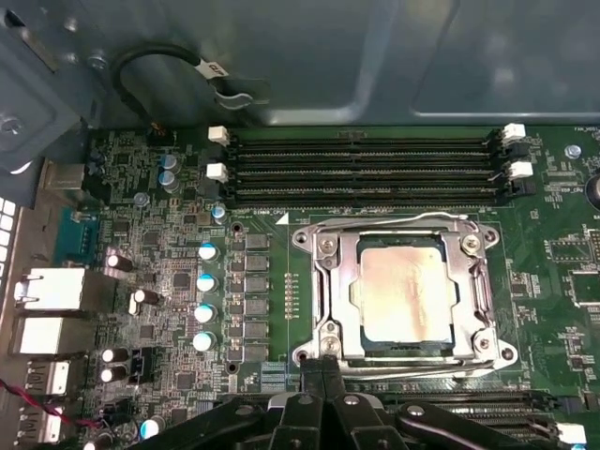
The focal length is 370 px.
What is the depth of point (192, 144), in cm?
19.9
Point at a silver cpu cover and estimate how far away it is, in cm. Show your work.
Pixel: (409, 297)
Edges: (400, 218), (405, 377)
Span in the image = √((405 - 400)² + (377 - 218)²) = 159 px
Actual span ≈ 7.4 cm
Distance from the camera = focal length × actual span / span in the image = 370 × 7.4 / 159 = 17.2 cm
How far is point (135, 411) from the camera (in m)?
0.163
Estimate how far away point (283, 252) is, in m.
0.183
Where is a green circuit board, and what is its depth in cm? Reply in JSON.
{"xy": [545, 262], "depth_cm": 18.2}
